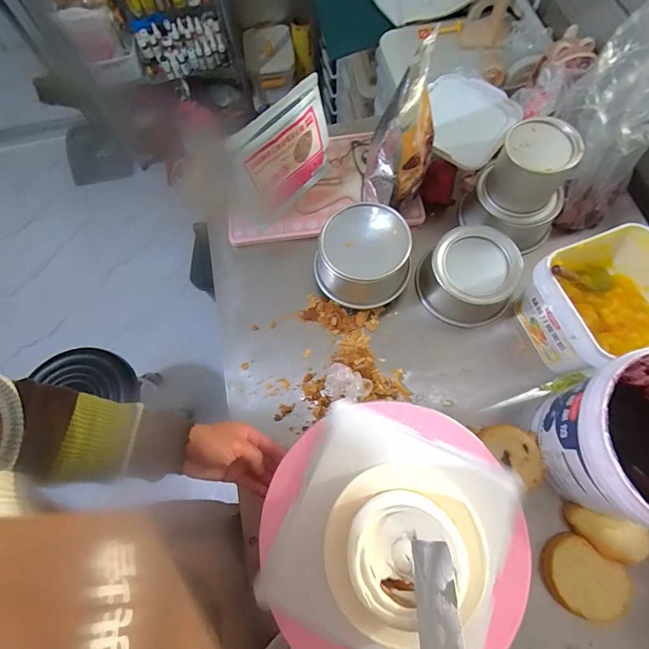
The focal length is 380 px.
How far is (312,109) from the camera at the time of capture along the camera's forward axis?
0.618m

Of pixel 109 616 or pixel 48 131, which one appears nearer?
pixel 109 616

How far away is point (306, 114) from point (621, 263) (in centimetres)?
54.3

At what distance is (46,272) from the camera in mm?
1671

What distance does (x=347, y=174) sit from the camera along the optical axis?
2.426ft

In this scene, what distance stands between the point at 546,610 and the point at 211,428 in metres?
0.487

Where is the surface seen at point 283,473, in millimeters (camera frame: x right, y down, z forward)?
(-49, 176, 453)

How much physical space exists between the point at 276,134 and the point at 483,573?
0.619 m

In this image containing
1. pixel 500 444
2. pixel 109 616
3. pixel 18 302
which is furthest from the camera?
pixel 18 302

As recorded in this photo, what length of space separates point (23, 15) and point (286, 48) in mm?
1001

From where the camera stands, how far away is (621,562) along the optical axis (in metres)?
0.494

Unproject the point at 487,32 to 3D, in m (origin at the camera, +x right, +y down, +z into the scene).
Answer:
(0.372, -0.667, 0.873)

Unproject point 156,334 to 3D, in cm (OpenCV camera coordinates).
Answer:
(-70.9, 4.3, 161.6)

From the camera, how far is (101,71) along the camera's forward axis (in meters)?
1.490

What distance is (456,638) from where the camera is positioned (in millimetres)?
282

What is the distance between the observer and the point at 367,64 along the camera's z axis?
1.018 metres

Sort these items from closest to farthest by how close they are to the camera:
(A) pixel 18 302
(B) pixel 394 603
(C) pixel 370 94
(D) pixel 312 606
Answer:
(B) pixel 394 603 → (D) pixel 312 606 → (C) pixel 370 94 → (A) pixel 18 302

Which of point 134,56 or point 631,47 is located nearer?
point 631,47

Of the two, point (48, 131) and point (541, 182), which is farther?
point (48, 131)

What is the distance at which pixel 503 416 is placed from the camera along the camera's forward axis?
0.599 metres

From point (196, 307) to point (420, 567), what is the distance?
141.8 cm

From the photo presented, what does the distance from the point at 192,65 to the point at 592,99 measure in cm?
134.7

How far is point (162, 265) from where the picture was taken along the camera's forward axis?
5.346ft
